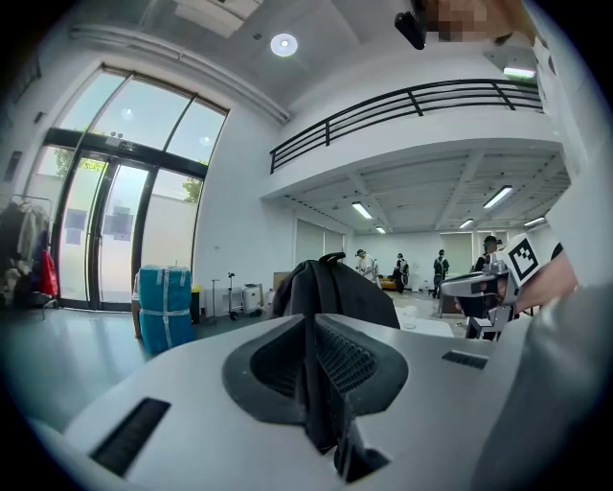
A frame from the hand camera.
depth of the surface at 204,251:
7.0 ft
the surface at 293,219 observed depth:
12.2 ft
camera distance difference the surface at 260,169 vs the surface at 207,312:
3.2 ft
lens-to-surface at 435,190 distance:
7.5 ft
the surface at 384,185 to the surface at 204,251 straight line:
11.5 ft
